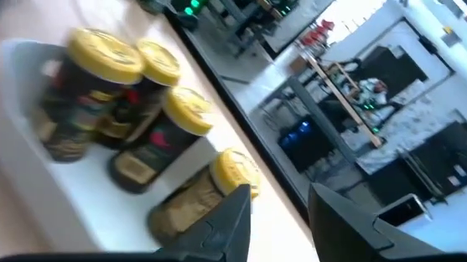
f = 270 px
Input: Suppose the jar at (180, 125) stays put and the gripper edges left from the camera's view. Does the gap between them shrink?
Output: yes
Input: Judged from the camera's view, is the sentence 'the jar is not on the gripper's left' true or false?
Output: false
